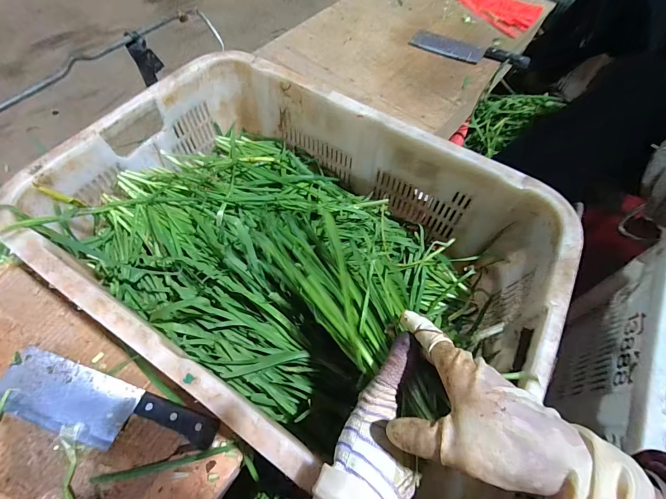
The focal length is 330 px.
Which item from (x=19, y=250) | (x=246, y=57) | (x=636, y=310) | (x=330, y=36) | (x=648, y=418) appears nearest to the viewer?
(x=648, y=418)

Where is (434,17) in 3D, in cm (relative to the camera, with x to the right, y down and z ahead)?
(25.6, -58.1, 81.8)

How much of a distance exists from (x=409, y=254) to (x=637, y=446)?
0.363 metres

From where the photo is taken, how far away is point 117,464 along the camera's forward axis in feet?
1.185

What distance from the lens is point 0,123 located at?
87.4 centimetres

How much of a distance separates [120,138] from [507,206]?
102.0 cm

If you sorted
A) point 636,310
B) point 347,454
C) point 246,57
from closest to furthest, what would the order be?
point 347,454 < point 636,310 < point 246,57

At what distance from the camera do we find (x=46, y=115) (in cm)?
93.0

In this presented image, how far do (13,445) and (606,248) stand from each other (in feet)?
3.197

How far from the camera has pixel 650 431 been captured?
32.2cm

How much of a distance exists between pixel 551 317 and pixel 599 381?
172 mm

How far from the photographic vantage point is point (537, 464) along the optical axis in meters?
0.190

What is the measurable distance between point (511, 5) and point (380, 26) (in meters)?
0.342

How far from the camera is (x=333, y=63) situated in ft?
2.353

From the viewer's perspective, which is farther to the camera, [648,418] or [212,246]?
[212,246]

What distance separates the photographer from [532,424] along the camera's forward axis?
0.204 m

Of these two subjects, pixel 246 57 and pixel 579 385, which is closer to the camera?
pixel 579 385

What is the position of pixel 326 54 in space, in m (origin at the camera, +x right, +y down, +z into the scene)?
(-0.014, -0.438, 0.732)

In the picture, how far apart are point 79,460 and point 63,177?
0.365 meters

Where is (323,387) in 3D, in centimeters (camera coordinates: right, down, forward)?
(-1.3, 18.8, 44.5)

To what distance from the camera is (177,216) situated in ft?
1.631

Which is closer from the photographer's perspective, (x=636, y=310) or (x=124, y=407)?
(x=124, y=407)

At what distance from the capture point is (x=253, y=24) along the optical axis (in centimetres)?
119.5
